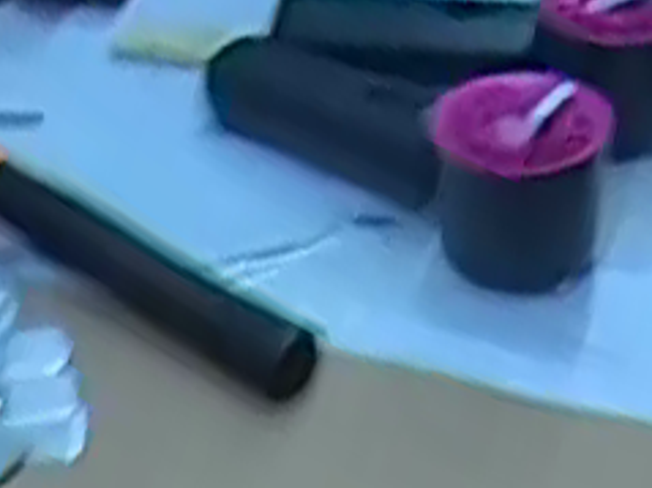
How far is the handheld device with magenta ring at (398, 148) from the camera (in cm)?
58.4
